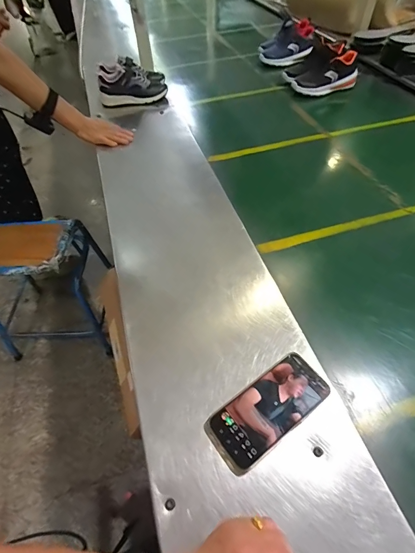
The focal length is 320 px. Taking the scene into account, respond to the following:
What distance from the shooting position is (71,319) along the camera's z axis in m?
1.36

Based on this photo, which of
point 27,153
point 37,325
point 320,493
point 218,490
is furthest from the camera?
point 27,153

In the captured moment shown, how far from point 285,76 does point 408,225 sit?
672 millimetres

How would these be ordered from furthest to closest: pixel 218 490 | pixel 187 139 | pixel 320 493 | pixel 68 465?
pixel 68 465
pixel 187 139
pixel 218 490
pixel 320 493

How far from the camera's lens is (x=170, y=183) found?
75.1 centimetres

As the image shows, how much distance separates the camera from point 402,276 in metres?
0.58

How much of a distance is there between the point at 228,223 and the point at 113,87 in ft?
1.98

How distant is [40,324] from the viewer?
1270mm

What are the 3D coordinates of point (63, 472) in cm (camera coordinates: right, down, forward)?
(-44.6, 60.6, 97.6)

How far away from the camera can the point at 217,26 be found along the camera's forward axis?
2.03 m

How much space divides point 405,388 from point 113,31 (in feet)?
8.83

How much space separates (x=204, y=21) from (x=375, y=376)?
2.62 meters

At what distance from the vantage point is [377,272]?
0.59m

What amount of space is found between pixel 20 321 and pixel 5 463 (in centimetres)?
50.9

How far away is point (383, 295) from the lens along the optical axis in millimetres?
561

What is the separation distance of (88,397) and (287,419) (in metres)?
0.91

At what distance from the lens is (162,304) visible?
2.322 feet

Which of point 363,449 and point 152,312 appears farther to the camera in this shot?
point 152,312

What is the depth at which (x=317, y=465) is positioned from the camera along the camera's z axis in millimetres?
399

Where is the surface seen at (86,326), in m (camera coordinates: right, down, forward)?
(-0.474, 0.197, 1.230)

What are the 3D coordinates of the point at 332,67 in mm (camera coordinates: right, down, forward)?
(389, -651, 980)

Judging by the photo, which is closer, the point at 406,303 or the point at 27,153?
the point at 406,303

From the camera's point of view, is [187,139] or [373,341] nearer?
[373,341]
